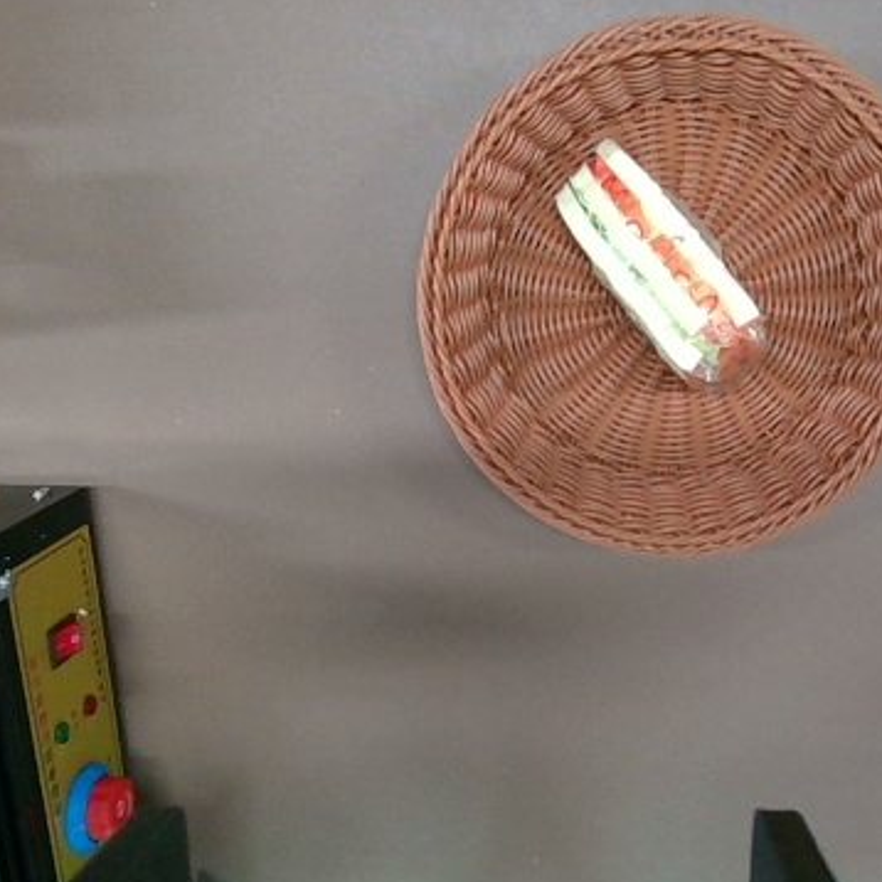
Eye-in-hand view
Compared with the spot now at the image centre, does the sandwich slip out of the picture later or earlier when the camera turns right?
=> later
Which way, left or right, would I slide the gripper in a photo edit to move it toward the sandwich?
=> right
